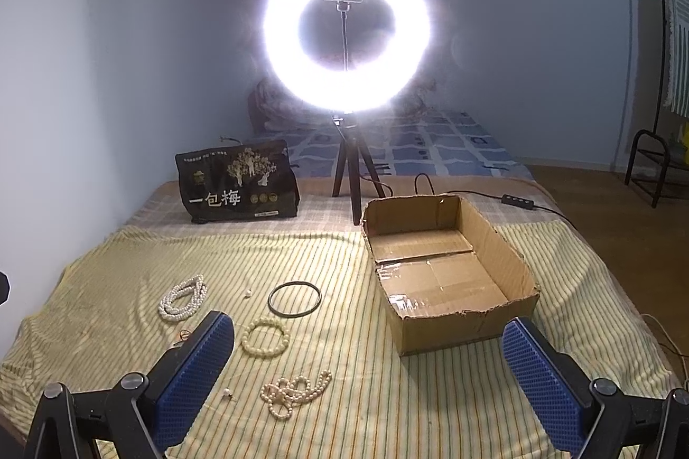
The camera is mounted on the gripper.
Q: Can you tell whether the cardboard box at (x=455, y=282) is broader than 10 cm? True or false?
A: true
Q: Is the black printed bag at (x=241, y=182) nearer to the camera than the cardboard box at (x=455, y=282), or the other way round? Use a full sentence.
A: Of the black printed bag at (x=241, y=182) and the cardboard box at (x=455, y=282), the one nearer the lens is the cardboard box.
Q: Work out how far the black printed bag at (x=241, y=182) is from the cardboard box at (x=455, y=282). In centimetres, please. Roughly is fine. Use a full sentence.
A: The distance of the black printed bag at (x=241, y=182) from the cardboard box at (x=455, y=282) is about 42 cm.
